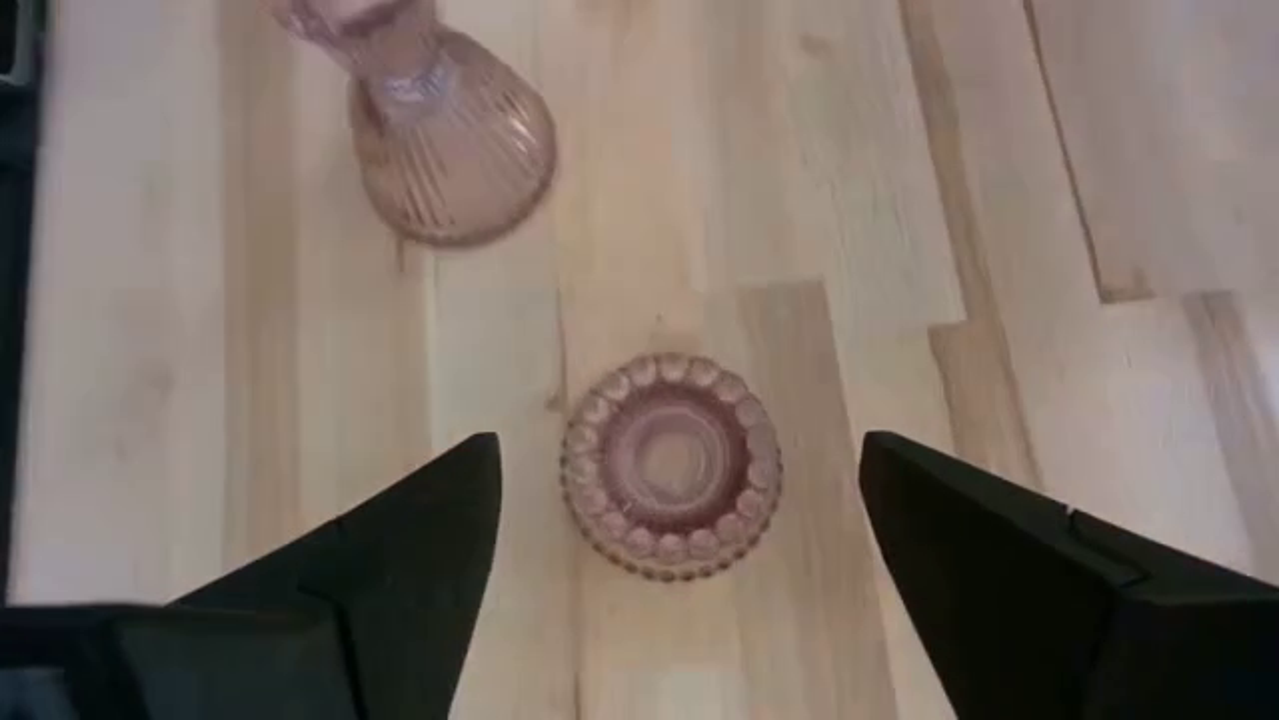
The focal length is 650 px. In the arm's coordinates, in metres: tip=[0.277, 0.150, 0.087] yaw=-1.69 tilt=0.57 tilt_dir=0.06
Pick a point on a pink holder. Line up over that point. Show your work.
Pink holder: pixel (670, 465)
Spot straight below the gripper: (705, 475)
Offset right in the picture ≈ -0.010 m
Offset up in the picture ≈ 0.003 m
Picture right, in the arm's axes = (cos(yaw), sin(yaw)) = (cos(-1.69), sin(-1.69)) = (-0.119, -0.993)
Picture up, in the arm's axes = (-sin(yaw), cos(yaw)) = (0.993, -0.119)
Move = offset right × picture right + offset up × picture up = -0.010 × (-0.119, -0.993) + 0.003 × (0.993, -0.119) = (0.004, 0.010) m
Goal = tip + move = (0.277, 0.150) + (0.004, 0.010) = (0.281, 0.160) m
Distance to move = √(0.004² + 0.010²) = 0.011 m
Lined up before moving (within 0.02 m)? 0.011 < 0.02, so yes
